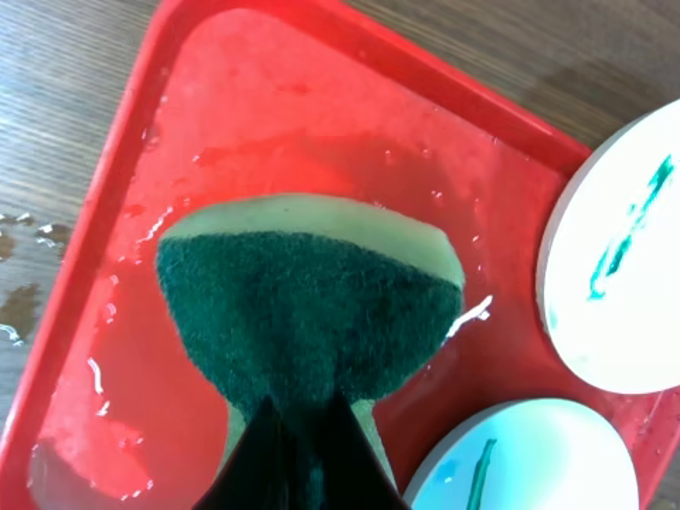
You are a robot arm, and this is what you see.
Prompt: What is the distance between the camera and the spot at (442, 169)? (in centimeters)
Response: About 25.4 centimeters.

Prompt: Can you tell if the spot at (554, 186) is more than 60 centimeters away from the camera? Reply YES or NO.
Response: NO.

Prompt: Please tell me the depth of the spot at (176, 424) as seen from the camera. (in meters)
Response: About 0.232 meters.

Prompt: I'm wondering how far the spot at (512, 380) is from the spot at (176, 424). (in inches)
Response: About 8.0 inches.

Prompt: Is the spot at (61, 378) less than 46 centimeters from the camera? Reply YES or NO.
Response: YES.

